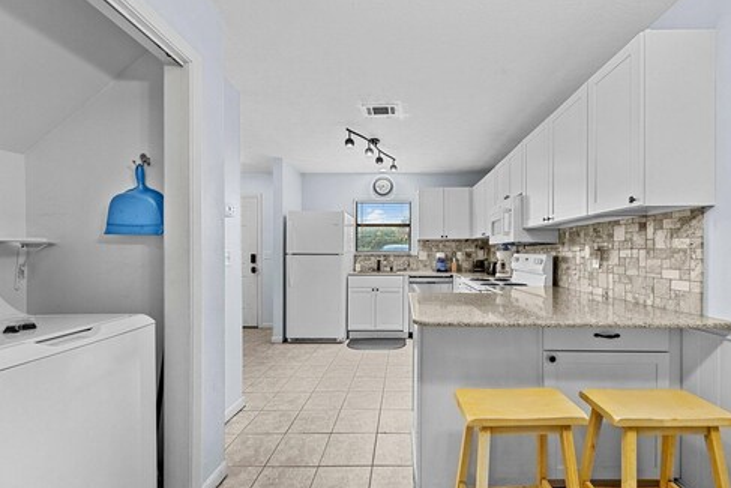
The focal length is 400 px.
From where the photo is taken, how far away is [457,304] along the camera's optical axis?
2.15m

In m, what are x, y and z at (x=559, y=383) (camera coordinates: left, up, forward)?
(-0.93, -0.67, 1.80)

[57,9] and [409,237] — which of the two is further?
[409,237]

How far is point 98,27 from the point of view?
188 centimetres

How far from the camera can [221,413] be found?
2180mm

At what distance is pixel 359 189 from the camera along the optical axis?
6.22 m

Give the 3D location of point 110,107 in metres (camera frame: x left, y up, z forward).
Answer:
(1.20, 0.65, 2.08)

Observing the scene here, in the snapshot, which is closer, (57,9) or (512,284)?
(57,9)

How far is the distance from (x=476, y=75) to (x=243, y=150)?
123 inches

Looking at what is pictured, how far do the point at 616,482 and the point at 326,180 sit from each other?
5.25 m

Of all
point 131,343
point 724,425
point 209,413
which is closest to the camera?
point 724,425

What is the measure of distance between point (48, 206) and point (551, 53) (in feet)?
9.39

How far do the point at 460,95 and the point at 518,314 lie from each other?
1.98 m

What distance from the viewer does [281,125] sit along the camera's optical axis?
401cm

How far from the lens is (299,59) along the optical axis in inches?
106

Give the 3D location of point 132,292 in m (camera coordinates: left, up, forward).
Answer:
(1.09, -0.23, 2.04)

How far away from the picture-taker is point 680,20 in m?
1.86

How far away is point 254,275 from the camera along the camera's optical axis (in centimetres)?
642

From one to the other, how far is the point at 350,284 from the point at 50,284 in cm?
374

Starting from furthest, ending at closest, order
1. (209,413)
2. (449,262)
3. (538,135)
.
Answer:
(449,262)
(538,135)
(209,413)

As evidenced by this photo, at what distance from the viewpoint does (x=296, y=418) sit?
9.60ft

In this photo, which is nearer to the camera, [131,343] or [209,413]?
[131,343]

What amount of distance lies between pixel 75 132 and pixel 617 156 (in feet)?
8.62
